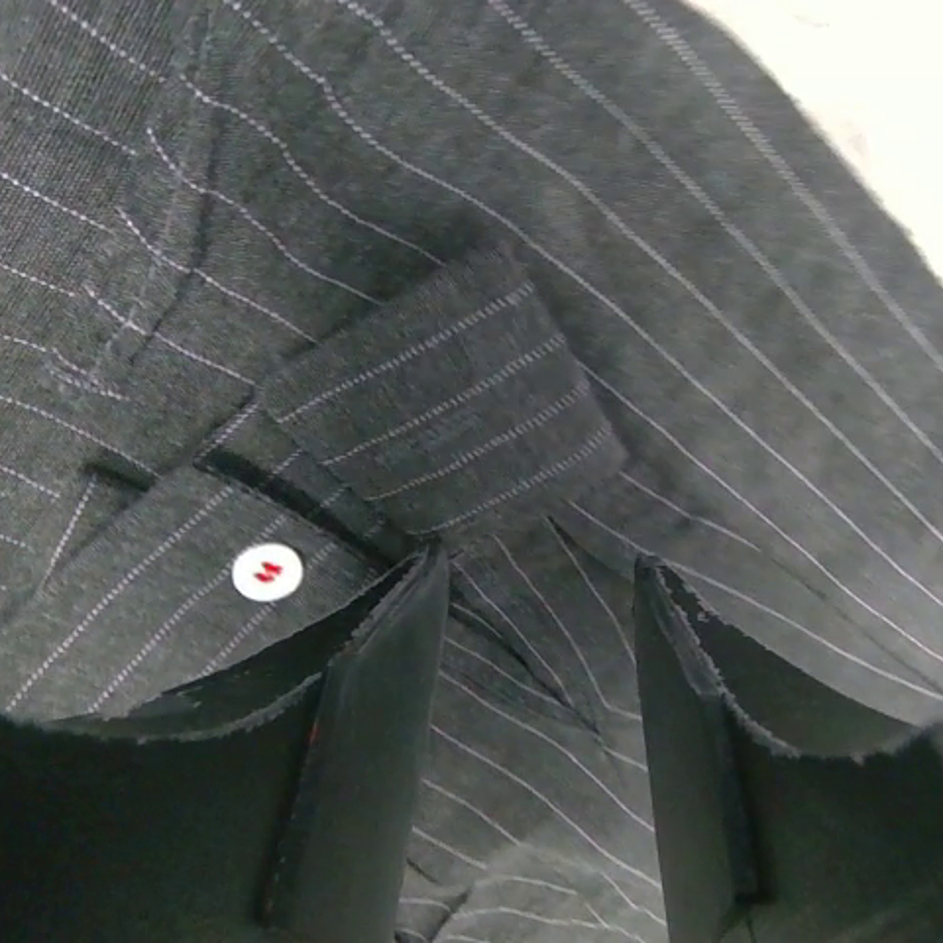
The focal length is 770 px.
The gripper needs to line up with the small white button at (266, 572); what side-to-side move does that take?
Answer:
Around 4.8 cm left.
